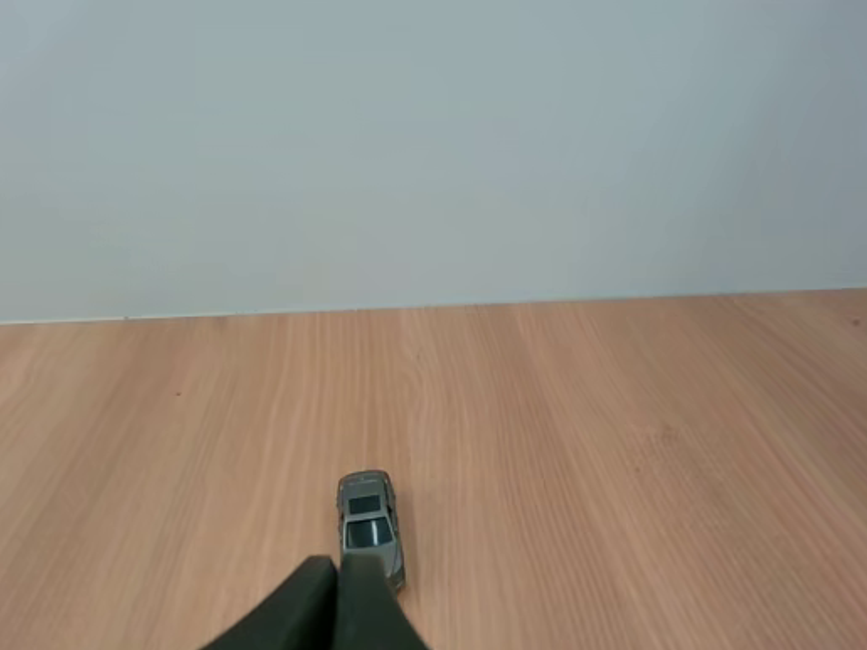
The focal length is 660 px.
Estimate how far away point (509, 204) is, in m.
0.452
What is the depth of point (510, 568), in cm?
28.4
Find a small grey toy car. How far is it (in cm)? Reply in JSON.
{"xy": [364, 494], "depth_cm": 29.2}
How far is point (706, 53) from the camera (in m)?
0.403
